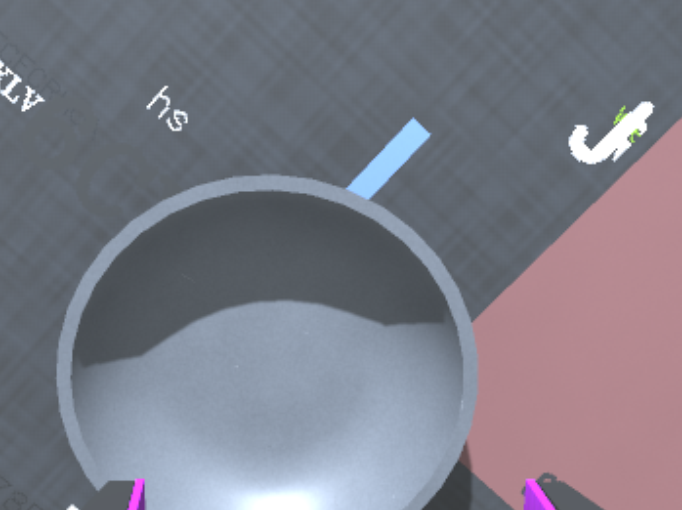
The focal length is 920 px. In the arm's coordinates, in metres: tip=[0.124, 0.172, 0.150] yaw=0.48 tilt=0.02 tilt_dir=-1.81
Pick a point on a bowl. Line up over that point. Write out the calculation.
Bowl: pixel (268, 372)
Spot straight below the gripper: (309, 358)
Error right in the image: about -0.009 m
Error up in the image: about -0.003 m
Image right, in the arm's axes = (cos(yaw), sin(yaw)) = (cos(0.48), sin(0.48)) = (0.887, 0.462)
Image up, in the arm's axes = (-sin(yaw), cos(yaw)) = (-0.462, 0.887)
Move = error right * image right + error up * image up = -0.009 * (0.887, 0.462) + (-0.003) * (-0.462, 0.887) = (-0.007, -0.007) m
Goal = tip + move = (0.124, 0.172) + (-0.007, -0.007) = (0.117, 0.165) m
Distance to move = sqrt((-0.007)^2 + (-0.007)^2) = 0.010 m
Lined up already (within 0.02 m)? 0.010 < 0.02, so yes
